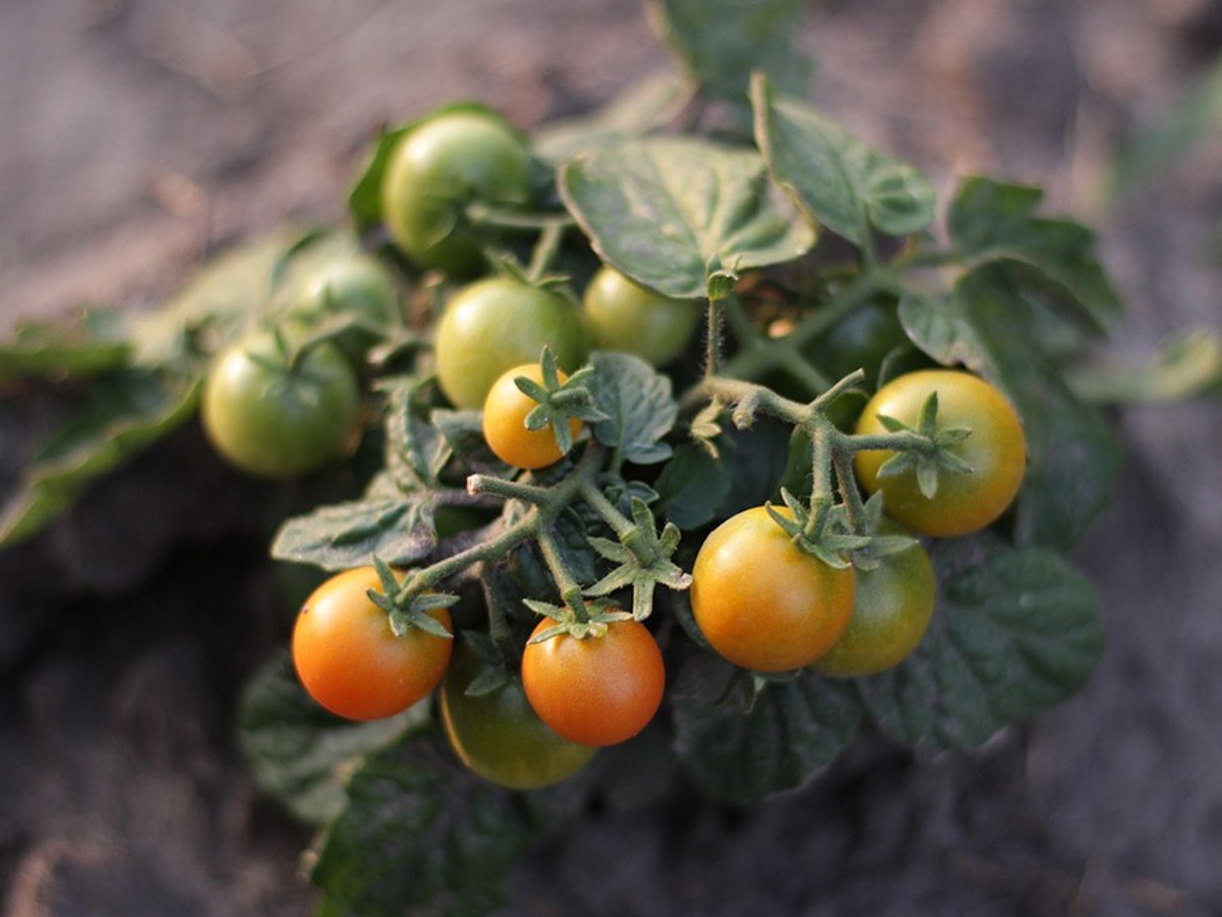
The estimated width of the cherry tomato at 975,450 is 0.028 m.
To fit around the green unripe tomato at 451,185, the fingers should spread 0.027 m.
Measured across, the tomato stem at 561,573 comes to 0.003 m.
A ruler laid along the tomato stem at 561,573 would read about 0.016 m.
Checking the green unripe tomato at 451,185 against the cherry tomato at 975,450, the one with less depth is the cherry tomato.
